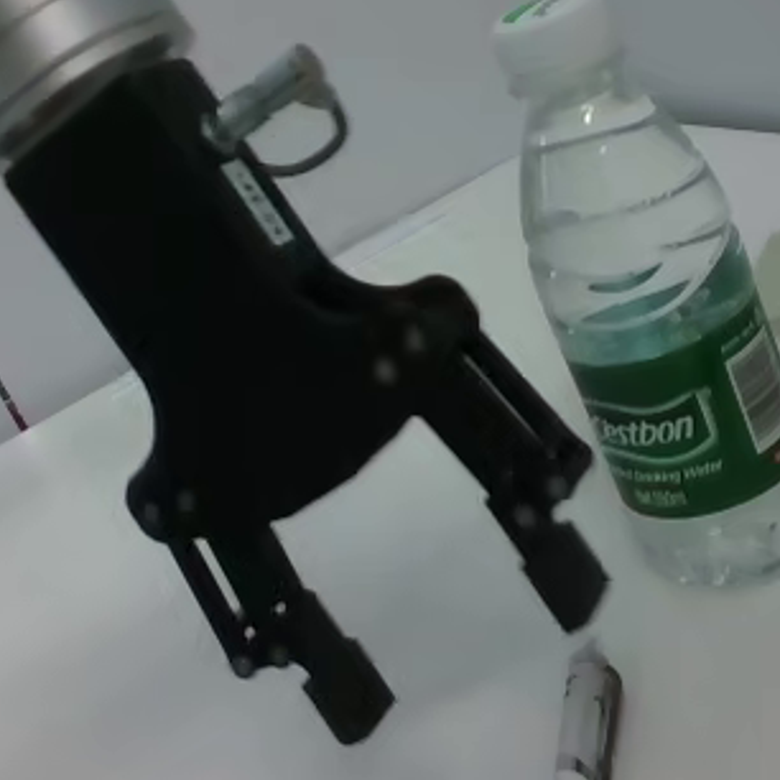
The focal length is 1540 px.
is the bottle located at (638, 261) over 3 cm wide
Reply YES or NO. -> YES
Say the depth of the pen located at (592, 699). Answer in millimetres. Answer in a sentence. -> The z-distance from the camera to the pen located at (592, 699) is 425 mm.
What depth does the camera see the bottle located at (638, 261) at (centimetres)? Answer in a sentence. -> In this image, the depth of the bottle located at (638, 261) is roughly 42.0 cm.
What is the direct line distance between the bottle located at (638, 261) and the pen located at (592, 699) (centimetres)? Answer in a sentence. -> The 3D distance between the bottle located at (638, 261) and the pen located at (592, 699) comes to 12.1 cm.
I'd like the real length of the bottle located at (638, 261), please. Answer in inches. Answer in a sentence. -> The physical length of the bottle located at (638, 261) comes to roughly 7.1 in.
